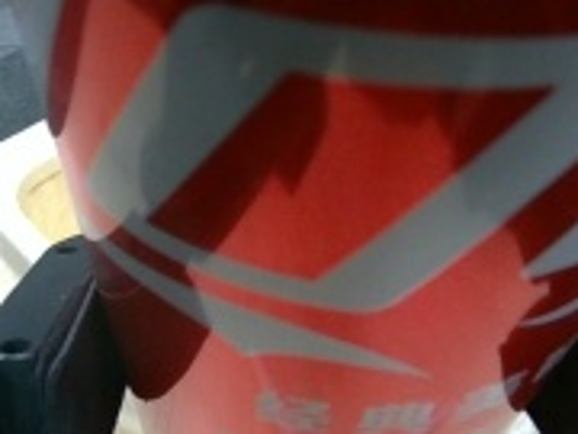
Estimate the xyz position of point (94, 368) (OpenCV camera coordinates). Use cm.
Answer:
(-2.3, 1.8, 8.2)

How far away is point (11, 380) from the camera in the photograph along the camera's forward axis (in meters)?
0.07

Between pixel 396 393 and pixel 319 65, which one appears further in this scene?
pixel 396 393

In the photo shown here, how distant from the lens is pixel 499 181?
0.04 metres

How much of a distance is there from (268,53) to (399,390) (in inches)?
1.43

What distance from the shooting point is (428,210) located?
4.6 cm

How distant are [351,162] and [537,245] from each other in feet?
0.06

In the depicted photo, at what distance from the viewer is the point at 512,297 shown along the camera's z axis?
5.5 centimetres

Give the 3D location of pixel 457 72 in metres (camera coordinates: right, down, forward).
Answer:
(0.009, -0.008, 0.037)

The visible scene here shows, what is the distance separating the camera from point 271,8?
0.04 meters

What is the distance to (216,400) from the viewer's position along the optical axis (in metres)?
0.07

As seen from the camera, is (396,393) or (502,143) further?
(396,393)

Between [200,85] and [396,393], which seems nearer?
[200,85]

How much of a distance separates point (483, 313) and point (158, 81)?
0.103ft

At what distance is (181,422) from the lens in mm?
80

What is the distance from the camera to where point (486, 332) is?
5.9 centimetres

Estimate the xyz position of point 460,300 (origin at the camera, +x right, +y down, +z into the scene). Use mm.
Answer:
(13, 6, 54)

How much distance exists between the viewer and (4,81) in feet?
5.11
